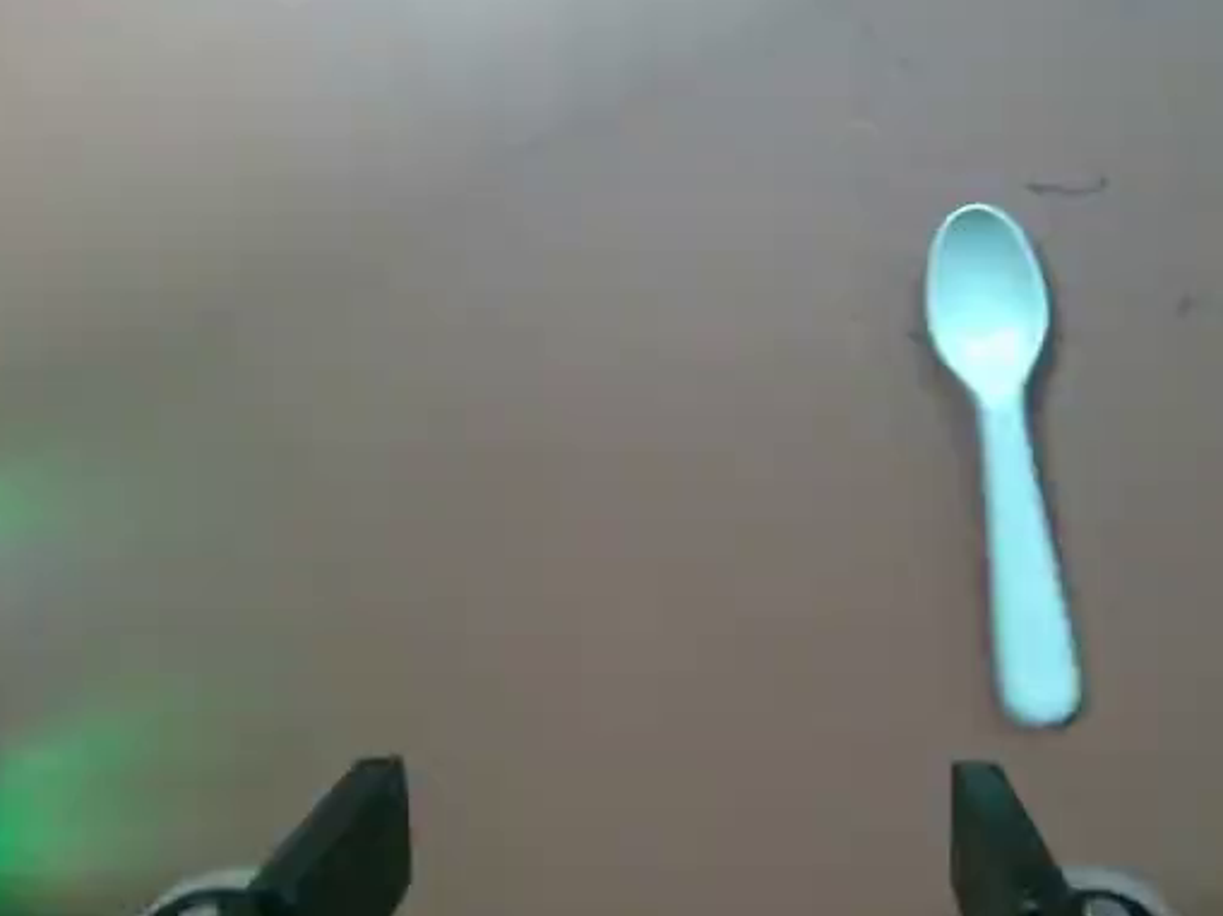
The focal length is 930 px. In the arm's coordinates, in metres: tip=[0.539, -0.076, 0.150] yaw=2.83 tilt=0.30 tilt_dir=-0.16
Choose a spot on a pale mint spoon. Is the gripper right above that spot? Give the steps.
Pale mint spoon: pixel (988, 299)
Where the gripper would land: (847, 548)
Error right in the picture ≈ 0.041 m
Error up in the picture ≈ 0.076 m
Picture right, in the arm's axes = (cos(yaw), sin(yaw)) = (cos(2.83), sin(2.83)) = (-0.952, 0.307)
Picture up, in the arm's axes = (-sin(yaw), cos(yaw)) = (-0.307, -0.952)
Move = error right × picture right + error up × picture up = 0.041 × (-0.952, 0.307) + 0.076 × (-0.307, -0.952) = (-0.062, -0.060) m
Goal = tip + move = (0.539, -0.076) + (-0.062, -0.060) = (0.477, -0.136) m
Length of the move = √((-0.062)² + (-0.060)²) = 0.086 m
Lined up (within 0.02 m)? 0.086 ≥ 0.02, so no
